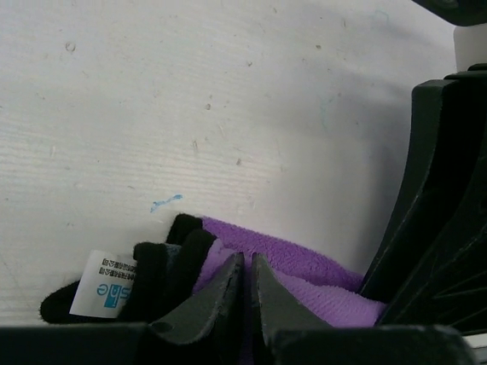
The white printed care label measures 0.8 inches across.
